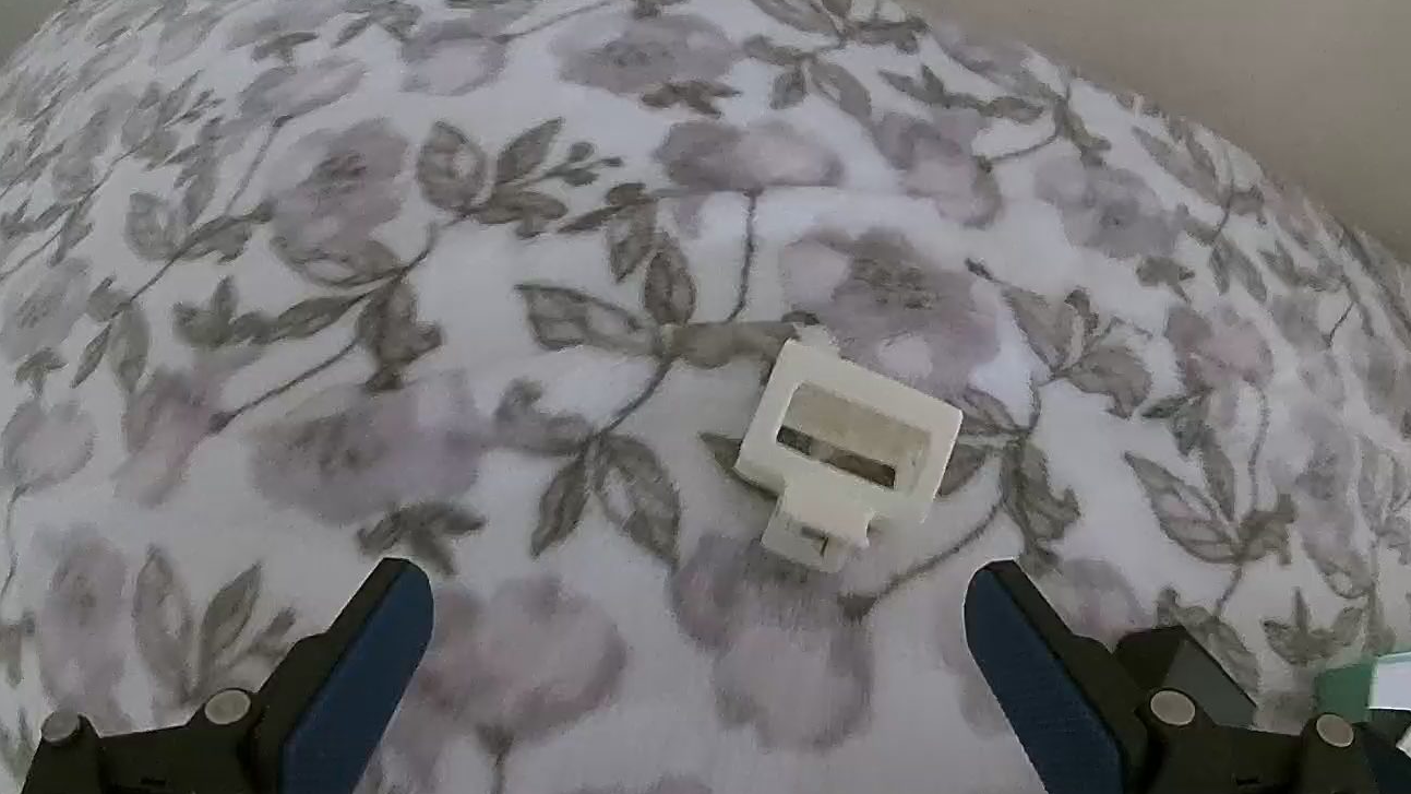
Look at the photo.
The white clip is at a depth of 181 millimetres.
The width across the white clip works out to 50 millimetres.
